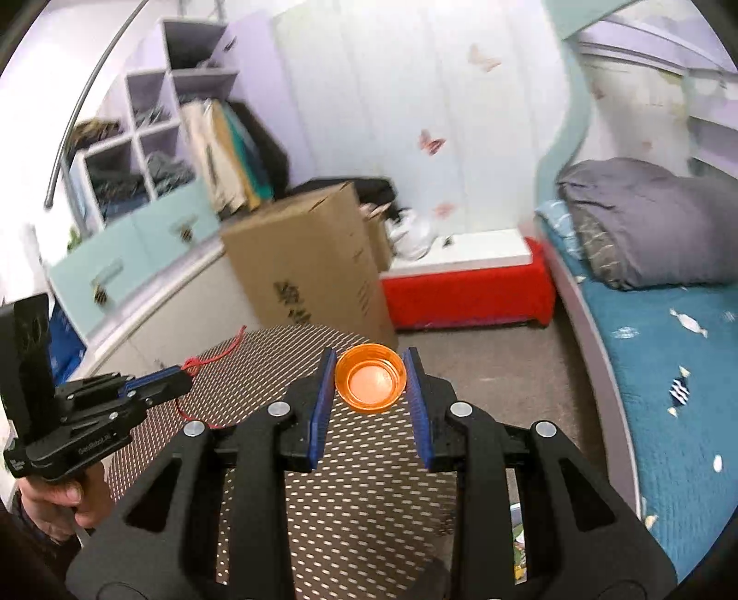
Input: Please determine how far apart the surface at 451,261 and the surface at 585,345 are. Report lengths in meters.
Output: Around 0.670 m.
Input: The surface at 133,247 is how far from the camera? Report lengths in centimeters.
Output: Around 70.4 cm.
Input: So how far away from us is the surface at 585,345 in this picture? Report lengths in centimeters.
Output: Around 70.1 cm.
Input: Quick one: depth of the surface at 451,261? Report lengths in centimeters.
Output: Around 120.3 cm.
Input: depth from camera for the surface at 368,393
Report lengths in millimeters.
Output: Around 113 mm.
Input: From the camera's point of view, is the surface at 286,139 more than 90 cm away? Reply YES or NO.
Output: YES.
